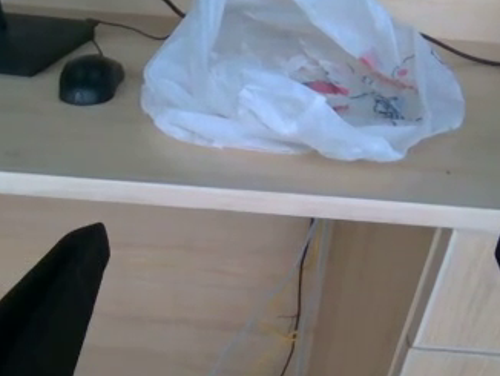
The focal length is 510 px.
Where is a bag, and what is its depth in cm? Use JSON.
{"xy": [295, 102], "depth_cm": 35.0}
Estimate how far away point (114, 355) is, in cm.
120.7
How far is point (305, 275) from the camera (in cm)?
100.9
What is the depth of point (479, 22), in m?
0.746
